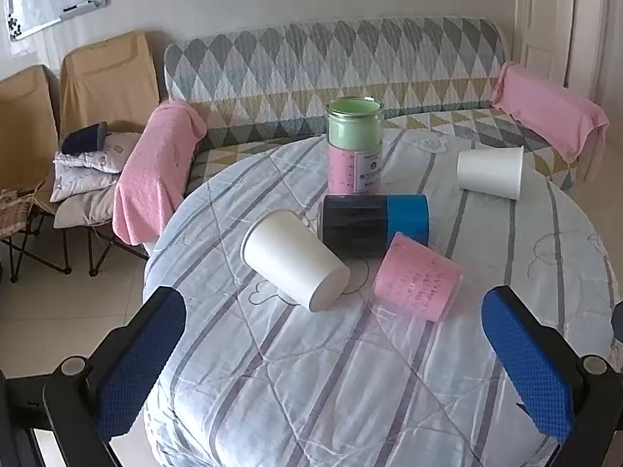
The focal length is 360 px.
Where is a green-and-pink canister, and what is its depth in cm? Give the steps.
Location: (355, 143)
Edge pixels: (328, 145), (381, 145)
Size in pixels = 381 - 328 = 53 px
Actual size ≈ 6.1 cm
Distance from the camera = focal length * actual size / size in pixels = 360 * 6.1 / 53 = 41.4 cm
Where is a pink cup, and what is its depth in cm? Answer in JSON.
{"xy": [416, 277], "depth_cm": 28.1}
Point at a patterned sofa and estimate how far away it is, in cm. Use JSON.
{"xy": [339, 75], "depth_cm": 142.7}
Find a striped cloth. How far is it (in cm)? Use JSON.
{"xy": [351, 384], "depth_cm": 25.2}
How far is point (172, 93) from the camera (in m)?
1.302
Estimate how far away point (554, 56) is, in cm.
230.3
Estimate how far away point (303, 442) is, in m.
0.212
